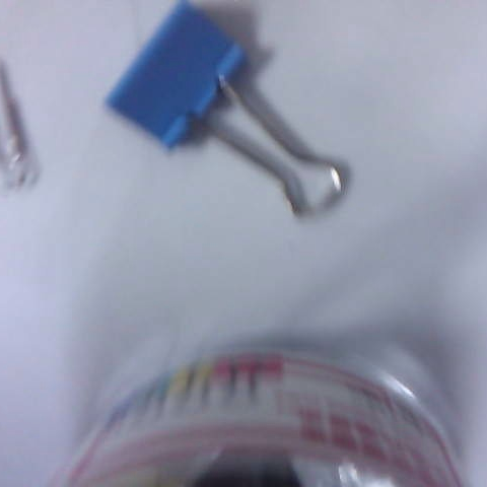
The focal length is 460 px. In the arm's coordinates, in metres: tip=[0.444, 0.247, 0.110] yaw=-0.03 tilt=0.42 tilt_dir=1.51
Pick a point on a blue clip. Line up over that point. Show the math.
Blue clip: at (179, 73)
Going straight down, the gripper lands at: (268, 386)
Offset right in the picture: about -0.017 m
Offset up in the picture: about 0.070 m
Picture right, in the arm's axes = (cos(yaw), sin(yaw)) = (cos(-0.03), sin(-0.03)) = (1.000, -0.030)
Picture up, in the arm's axes = (-sin(yaw), cos(yaw)) = (0.030, 1.000)
Move = offset right * picture right + offset up * picture up = -0.017 * (1.000, -0.030) + 0.070 * (0.030, 1.000) = (-0.015, 0.071) m
Goal = tip + move = (0.444, 0.247) + (-0.015, 0.071) = (0.429, 0.318) m
Length of the move = sqrt((-0.015)^2 + 0.071^2) = 0.073 m
Lined up to begin with (within 0.02 m)? 0.073 >= 0.02, so no
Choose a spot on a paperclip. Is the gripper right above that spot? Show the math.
Paperclip: at (3, 128)
Going straight down, the gripper lands at: (268, 386)
Offset right in the picture: about -0.057 m
Offset up in the picture: about 0.059 m
Picture right, in the arm's axes = (cos(yaw), sin(yaw)) = (cos(-0.03), sin(-0.03)) = (1.000, -0.030)
Picture up, in the arm's axes = (-sin(yaw), cos(yaw)) = (0.030, 1.000)
Move = offset right * picture right + offset up * picture up = -0.057 * (1.000, -0.030) + 0.059 * (0.030, 1.000) = (-0.055, 0.061) m
Goal = tip + move = (0.444, 0.247) + (-0.055, 0.061) = (0.389, 0.308) m
Length of the move = sqrt((-0.055)^2 + 0.061^2) = 0.082 m
Lined up (within 0.02 m)? 0.082 >= 0.02, so no
